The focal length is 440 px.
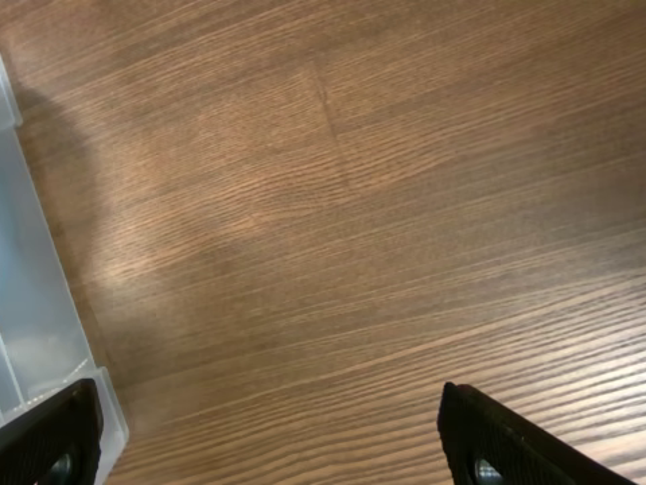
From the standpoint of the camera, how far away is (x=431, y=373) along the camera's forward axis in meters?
0.330

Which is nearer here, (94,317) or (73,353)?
(73,353)

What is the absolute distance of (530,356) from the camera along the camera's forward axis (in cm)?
32.8

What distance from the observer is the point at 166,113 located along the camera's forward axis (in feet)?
1.041

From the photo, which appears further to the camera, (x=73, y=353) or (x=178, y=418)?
(x=178, y=418)

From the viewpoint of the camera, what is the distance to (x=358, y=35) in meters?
0.312

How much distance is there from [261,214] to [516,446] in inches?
10.56

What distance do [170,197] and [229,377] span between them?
14.6cm

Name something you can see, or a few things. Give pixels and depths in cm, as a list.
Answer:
- container (3, 311): 24.5 cm

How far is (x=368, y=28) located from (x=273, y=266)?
18.2 centimetres

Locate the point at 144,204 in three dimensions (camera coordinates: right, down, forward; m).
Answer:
(-0.137, -0.030, 0.323)

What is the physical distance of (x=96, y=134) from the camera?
31.9 centimetres

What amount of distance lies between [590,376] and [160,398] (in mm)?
319

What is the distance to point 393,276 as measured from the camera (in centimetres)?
32.5

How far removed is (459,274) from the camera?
1.063 feet

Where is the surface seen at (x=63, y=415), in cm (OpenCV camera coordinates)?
(-4.6, 3.1, 7.3)

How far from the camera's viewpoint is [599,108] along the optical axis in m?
0.314
